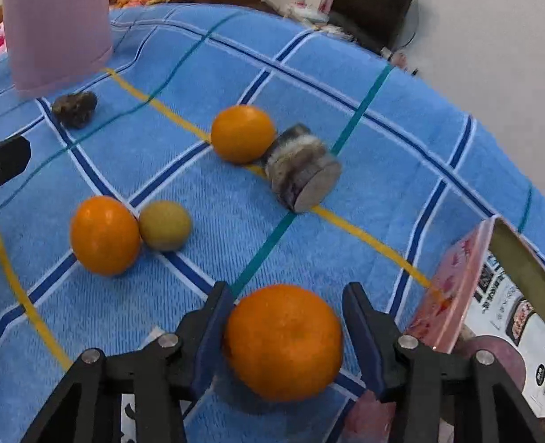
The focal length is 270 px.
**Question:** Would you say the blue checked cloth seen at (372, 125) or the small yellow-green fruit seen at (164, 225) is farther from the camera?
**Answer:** blue checked cloth

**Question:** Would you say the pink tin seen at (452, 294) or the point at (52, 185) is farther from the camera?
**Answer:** point at (52, 185)

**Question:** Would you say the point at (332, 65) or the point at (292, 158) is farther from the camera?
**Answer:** point at (332, 65)

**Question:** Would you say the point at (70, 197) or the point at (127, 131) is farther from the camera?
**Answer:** point at (127, 131)

